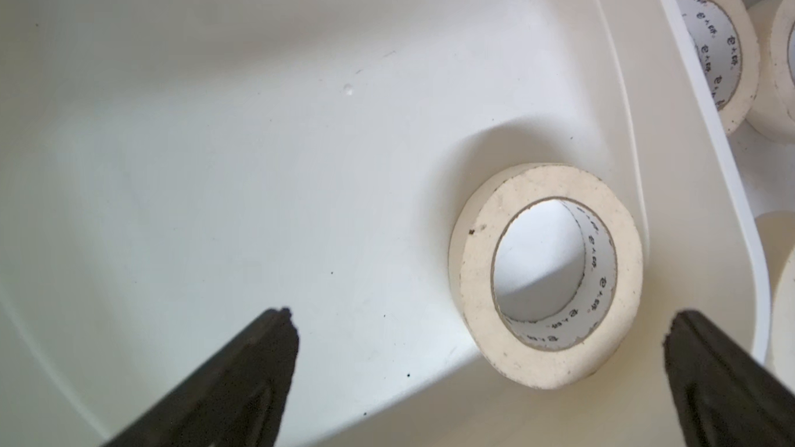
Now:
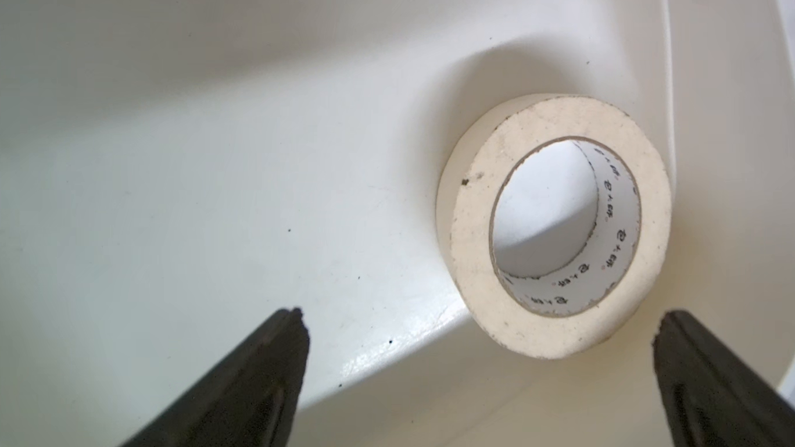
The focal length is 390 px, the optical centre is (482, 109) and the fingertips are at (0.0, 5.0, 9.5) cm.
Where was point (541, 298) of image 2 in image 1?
[536, 336]
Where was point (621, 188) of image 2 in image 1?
[601, 241]
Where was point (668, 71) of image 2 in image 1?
[633, 144]
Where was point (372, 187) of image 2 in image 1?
[395, 238]
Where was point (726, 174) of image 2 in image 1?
[684, 229]
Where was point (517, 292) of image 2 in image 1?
[515, 329]
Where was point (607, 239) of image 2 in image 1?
[592, 286]
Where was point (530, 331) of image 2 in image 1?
[525, 362]
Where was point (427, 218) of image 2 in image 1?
[441, 266]
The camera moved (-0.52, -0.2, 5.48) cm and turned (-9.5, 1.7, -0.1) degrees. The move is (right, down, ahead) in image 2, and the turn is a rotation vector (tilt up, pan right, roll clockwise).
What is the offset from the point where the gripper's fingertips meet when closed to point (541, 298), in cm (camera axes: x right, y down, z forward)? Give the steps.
Same point in image 1: (536, 336)
Lens distortion: small, but non-square pixels can throw off triangulation
Depth by eye ≈ 19.3 cm
Right of the camera ≈ 2.9 cm
Down from the camera ≈ 8.8 cm
From the fingertips = (right, down, depth) - fingertips = (2.9, 8.8, 19.3) - (0.0, 5.0, 9.5) = (2.9, 3.8, 9.8) cm
Between the fingers? no
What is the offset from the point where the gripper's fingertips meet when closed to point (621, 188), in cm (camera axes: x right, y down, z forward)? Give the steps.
Same point in image 1: (601, 241)
Lens distortion: small
Corrected for the turn = (601, 241) rotated by (9.5, -1.7, 0.1) degrees = (584, 172)
Parallax in x = 584 - 621 = -37 px
Pixels from centre = 584 - 482 = 102 px
Depth = (focal length · move right - pixels from centre · move ahead) / parallax = (390 · (-0.52) - 102 · 5.48) / (-37) = (-202.8 - 558.96) / (-37) = -761.76 / (-37) = 20.6 cm
Right of the camera ≈ 7.3 cm
Down from the camera ≈ 3.9 cm
From the fingertips = (right, down, depth) - fingertips = (7.3, 3.9, 20.6) - (0.0, 5.0, 9.5) = (7.3, -1.1, 11.1) cm
Between the fingers? no
